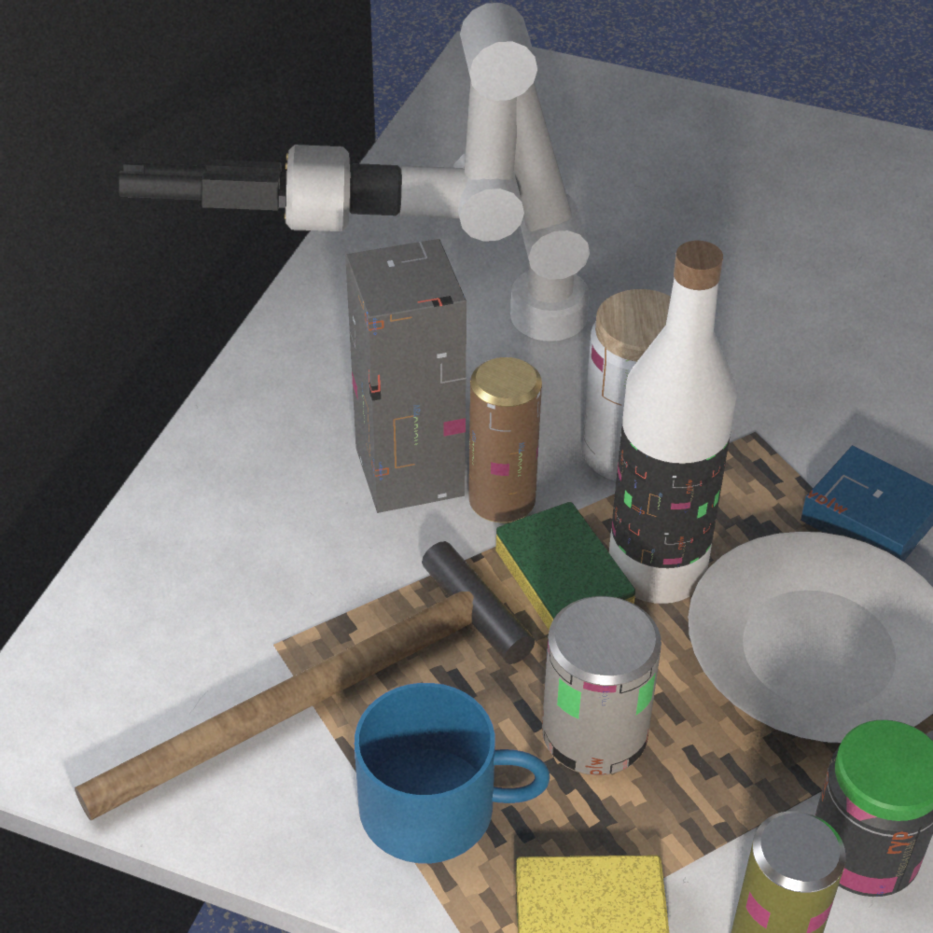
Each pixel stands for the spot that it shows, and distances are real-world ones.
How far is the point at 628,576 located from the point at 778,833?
0.319m

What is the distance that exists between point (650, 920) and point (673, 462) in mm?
306

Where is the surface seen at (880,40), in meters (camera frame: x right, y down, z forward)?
(0.887, -0.913, 3.589)

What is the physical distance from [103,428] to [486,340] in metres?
0.360

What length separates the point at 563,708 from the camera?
1107 mm

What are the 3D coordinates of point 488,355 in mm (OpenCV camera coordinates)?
(19, -97, 1454)

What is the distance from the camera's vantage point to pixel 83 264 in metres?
1.407

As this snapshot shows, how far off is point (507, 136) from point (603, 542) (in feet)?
1.069

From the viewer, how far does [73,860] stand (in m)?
1.711

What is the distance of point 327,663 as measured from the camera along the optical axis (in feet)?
3.880

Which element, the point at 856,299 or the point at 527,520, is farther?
the point at 856,299

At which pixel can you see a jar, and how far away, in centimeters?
[881,805], 101.6 centimeters

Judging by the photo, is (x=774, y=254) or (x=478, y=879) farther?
(x=774, y=254)

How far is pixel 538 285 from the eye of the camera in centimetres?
144.0

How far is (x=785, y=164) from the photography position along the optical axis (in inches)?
65.20

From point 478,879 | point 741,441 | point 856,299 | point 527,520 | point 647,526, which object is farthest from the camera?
point 856,299

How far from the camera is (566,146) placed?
1675mm

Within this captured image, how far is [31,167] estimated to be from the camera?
129.0 cm
